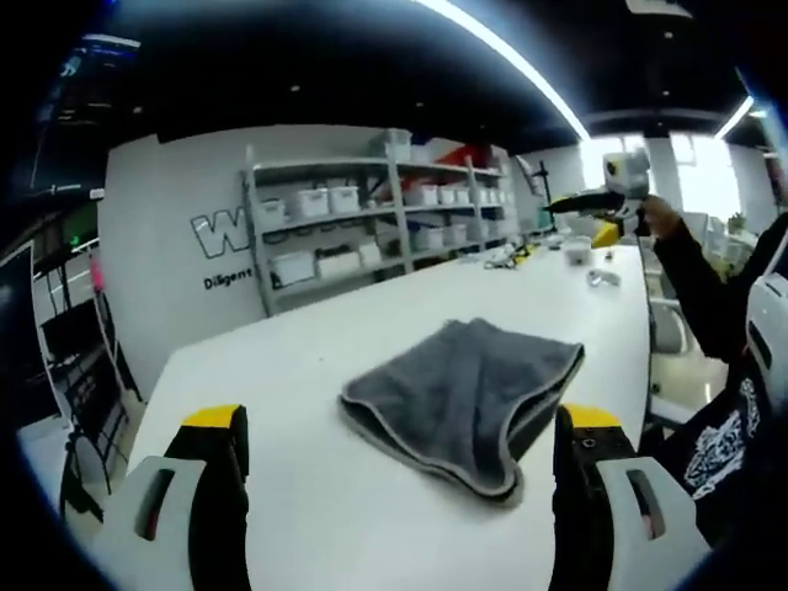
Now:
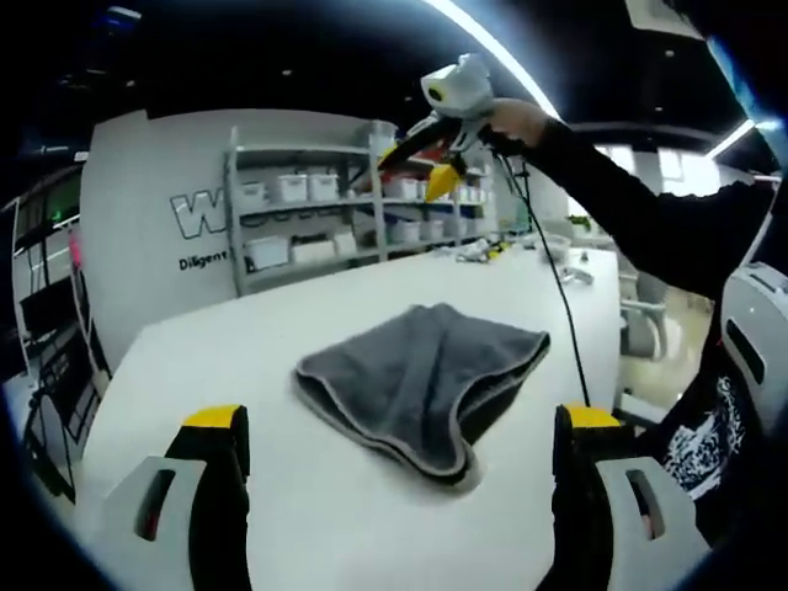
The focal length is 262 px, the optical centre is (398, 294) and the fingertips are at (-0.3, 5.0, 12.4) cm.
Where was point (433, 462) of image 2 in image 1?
[485, 483]
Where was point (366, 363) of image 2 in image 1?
[411, 387]
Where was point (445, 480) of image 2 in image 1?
[495, 499]
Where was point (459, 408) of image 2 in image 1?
[508, 429]
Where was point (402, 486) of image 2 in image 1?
[455, 507]
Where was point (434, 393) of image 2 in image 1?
[480, 414]
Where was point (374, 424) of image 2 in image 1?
[425, 448]
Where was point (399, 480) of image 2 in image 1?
[453, 502]
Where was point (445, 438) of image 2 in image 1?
[495, 460]
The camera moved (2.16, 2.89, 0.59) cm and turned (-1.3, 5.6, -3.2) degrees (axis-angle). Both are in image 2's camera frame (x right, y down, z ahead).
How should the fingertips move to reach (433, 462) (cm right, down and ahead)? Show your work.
In image 1: (485, 483)
Lens distortion: too large to triangulate
Depth by eye ≈ 18.3 cm
Right of the camera ≈ 2.9 cm
Down from the camera ≈ 13.8 cm
Offset = (right, down, depth) - fingertips = (2.9, 13.8, 18.3) - (-0.3, 5.0, 12.4) = (3.2, 8.8, 5.9) cm
Would the fingertips close on that exact spot? no
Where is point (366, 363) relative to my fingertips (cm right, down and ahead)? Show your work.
In image 1: (411, 387)
Lens distortion: too large to triangulate
Depth by eye ≈ 38.1 cm
Right of the camera ≈ -4.8 cm
Down from the camera ≈ 10.4 cm
Offset = (right, down, depth) - fingertips = (-4.8, 10.4, 38.1) - (-0.3, 5.0, 12.4) = (-4.5, 5.4, 25.7) cm
Would the fingertips close on that exact spot? no
